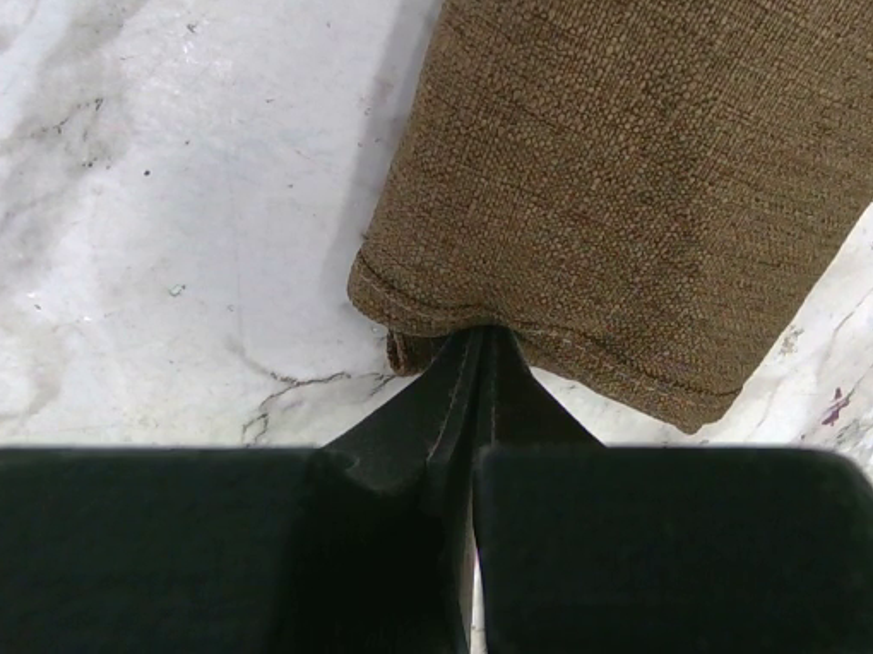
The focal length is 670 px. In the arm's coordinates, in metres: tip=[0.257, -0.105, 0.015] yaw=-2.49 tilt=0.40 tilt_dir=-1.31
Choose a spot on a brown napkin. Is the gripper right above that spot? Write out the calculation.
Brown napkin: at (702, 33)
Where the gripper would land: (483, 324)
Gap right in the picture: about 0.032 m
Gap up in the picture: about 0.069 m
Picture right, in the arm's axes = (cos(yaw), sin(yaw)) = (cos(-2.49), sin(-2.49)) = (-0.795, -0.606)
Picture up, in the arm's axes = (-sin(yaw), cos(yaw)) = (0.606, -0.795)
Move = gap right * picture right + gap up * picture up = 0.032 * (-0.795, -0.606) + 0.069 * (0.606, -0.795) = (0.016, -0.074) m
Target = tip + move = (0.257, -0.105) + (0.016, -0.074) = (0.273, -0.179) m
Distance to move = sqrt(0.016^2 + (-0.074)^2) = 0.076 m
Lined up (within 0.02 m)? 0.076 >= 0.02, so no
